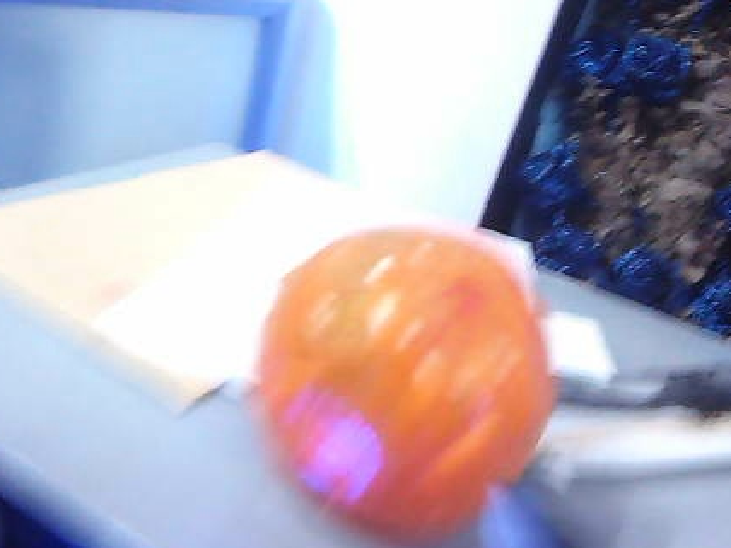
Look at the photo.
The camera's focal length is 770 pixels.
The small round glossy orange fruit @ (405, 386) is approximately 74 mm in width.
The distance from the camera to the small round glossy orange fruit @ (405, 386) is 183 mm.
